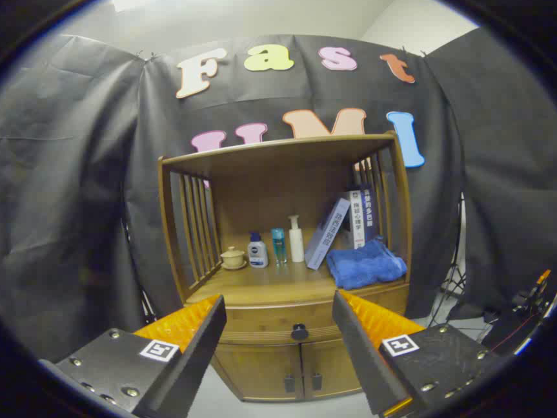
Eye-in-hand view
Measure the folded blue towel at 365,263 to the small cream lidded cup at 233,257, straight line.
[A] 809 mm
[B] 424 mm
B
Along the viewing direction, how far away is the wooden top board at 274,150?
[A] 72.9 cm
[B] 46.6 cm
B
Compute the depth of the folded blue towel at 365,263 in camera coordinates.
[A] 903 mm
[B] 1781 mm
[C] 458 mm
C
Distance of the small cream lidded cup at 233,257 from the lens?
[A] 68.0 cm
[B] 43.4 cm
A
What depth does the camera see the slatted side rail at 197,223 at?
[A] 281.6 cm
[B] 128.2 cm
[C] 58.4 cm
C
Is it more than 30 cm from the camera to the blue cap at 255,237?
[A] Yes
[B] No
A
